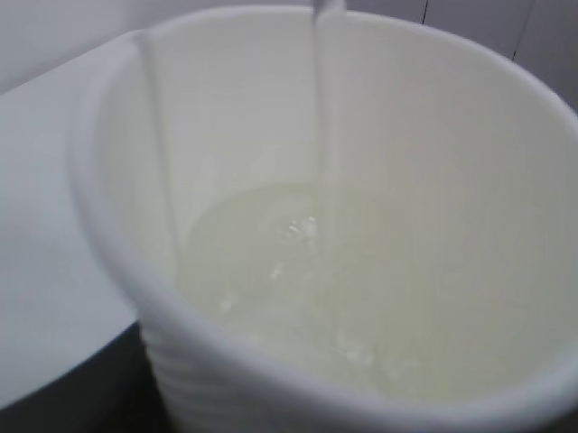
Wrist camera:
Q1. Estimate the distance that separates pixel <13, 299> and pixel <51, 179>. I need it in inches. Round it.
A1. about 5 inches

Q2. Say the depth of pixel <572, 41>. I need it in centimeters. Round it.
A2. about 128 centimeters

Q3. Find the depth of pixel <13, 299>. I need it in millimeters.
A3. about 260 millimeters

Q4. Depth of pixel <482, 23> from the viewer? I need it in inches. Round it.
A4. about 52 inches

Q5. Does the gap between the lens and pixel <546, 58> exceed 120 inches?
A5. no

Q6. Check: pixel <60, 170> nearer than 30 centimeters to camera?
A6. no

